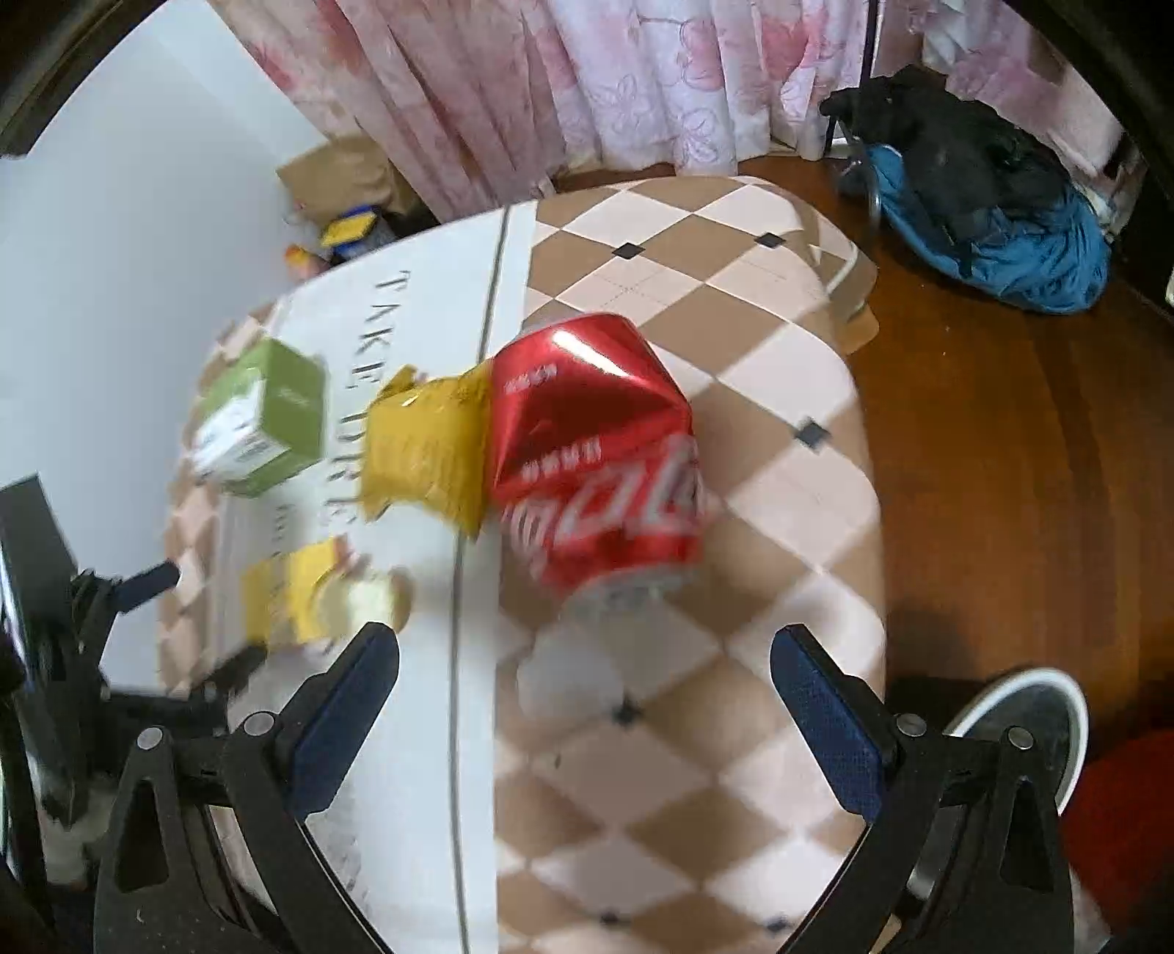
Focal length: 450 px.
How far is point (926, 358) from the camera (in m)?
0.57
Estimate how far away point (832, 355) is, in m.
0.18
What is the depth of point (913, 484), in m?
0.55
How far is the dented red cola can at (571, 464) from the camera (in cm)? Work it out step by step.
Actual size ≈ 7.4 cm
Opposite edges: (487, 475), (695, 448)
Size in pixels = √((695 - 487)² + (475 - 448)²) = 210 px
Distance from the camera = focal length · actual size / size in pixels = 450 · 7.4 / 210 = 15.9 cm
